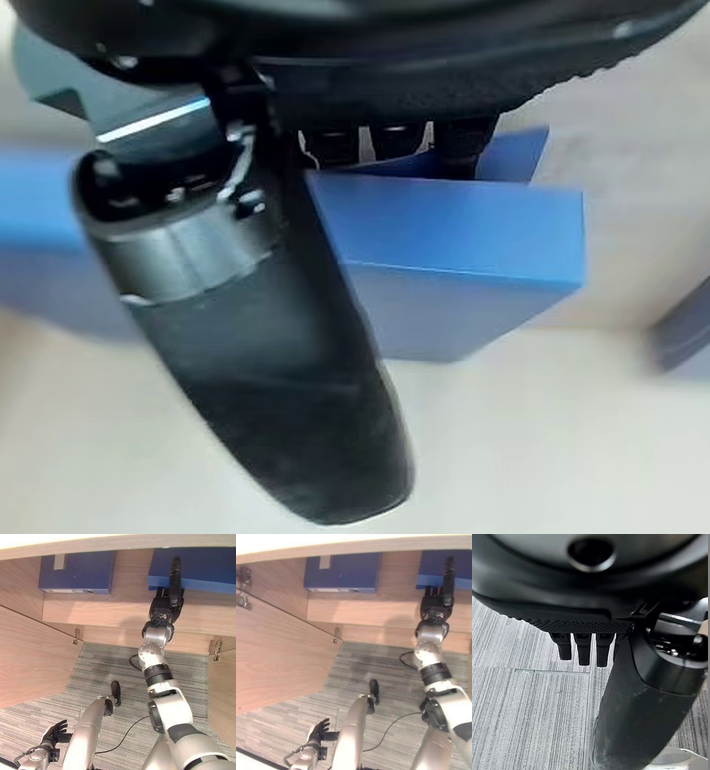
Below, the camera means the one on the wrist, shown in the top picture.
Work out how far the point at <270, 359> is from the camera's viewpoint. In mm, please. Answer in a sentence.
Answer:
Looking through the camera, the point at <270, 359> is about 61 millimeters away.
The point at <35, 275> is how far from the camera (mm)? Tell me briefly.
Answer:
The depth of the point at <35, 275> is 177 millimeters.
Of the two, the point at <234, 254> and the point at <631, 148>, which is closest to the camera? Answer in a sentence.
Answer:
Of the point at <631, 148> and the point at <234, 254>, the one nearer the lens is the point at <234, 254>.
Which of the two, the point at <280, 429> or the point at <515, 314>, is further from the camera? Answer in a sentence.
Answer:
Of the point at <280, 429> and the point at <515, 314>, the more remote from the camera is the point at <515, 314>.
Range to the point at <154, 115> (mm)? Answer in a sentence.
Answer:
The estimated depth of the point at <154, 115> from the camera is 54 millimeters.
Work out how far the point at <234, 254> is from the point at <280, 429>. In mm, please. Answer in a sentence.
Answer:
The straight-line distance between the point at <234, 254> and the point at <280, 429> is 31 millimeters.
